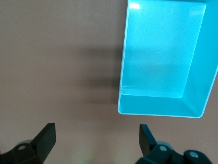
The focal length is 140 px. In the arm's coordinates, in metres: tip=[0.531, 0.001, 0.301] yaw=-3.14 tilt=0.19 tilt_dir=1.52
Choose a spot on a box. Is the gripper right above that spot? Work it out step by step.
Box: at (156, 108)
Spot straight below the gripper: (104, 66)
Gap right in the picture ≈ 0.152 m
Gap up in the picture ≈ -0.113 m
Picture right, in the arm's axes = (cos(yaw), sin(yaw)) = (cos(-3.14), sin(-3.14)) = (-1.000, -0.002)
Picture up, in the arm's axes = (-sin(yaw), cos(yaw)) = (0.002, -1.000)
Move = gap right * picture right + gap up * picture up = 0.152 * (-1.000, -0.002) + (-0.113) * (0.002, -1.000) = (-0.152, 0.113) m
New position = tip + move = (0.531, 0.001) + (-0.152, 0.113) = (0.379, 0.114) m
Distance to move = sqrt((-0.152)^2 + 0.113^2) = 0.189 m
Lined up (within 0.02 m)? 0.189 >= 0.02, so no
